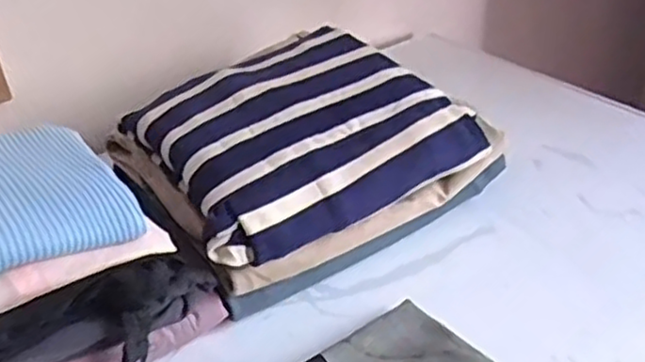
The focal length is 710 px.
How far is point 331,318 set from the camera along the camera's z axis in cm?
47.1

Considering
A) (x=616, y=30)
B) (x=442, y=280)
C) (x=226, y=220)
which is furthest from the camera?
(x=616, y=30)

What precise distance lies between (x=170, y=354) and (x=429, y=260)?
196 mm

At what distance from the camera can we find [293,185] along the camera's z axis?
0.46 meters

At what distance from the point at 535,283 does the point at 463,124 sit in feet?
0.42

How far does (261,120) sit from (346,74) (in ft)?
0.33

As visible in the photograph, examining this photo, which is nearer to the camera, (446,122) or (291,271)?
(291,271)

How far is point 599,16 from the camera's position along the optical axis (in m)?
1.38

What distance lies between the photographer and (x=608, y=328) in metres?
0.45

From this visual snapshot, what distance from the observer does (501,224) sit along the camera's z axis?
545 millimetres

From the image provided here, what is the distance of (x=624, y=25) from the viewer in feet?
4.56

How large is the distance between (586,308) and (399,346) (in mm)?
133

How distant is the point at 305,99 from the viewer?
0.54 m

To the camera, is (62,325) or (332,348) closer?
(62,325)

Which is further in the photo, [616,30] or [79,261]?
[616,30]

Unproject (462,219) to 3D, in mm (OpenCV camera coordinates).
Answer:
(108, 30, 549)

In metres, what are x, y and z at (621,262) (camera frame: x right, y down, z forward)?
(0.212, 0.058, 0.509)

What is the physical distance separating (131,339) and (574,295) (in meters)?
0.29

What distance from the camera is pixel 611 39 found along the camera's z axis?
1443 millimetres

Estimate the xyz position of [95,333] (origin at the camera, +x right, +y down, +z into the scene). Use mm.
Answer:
(-130, 87, 397)

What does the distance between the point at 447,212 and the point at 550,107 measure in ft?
0.66

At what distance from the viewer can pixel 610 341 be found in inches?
17.49

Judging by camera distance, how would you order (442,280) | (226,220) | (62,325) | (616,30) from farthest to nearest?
(616,30)
(442,280)
(226,220)
(62,325)
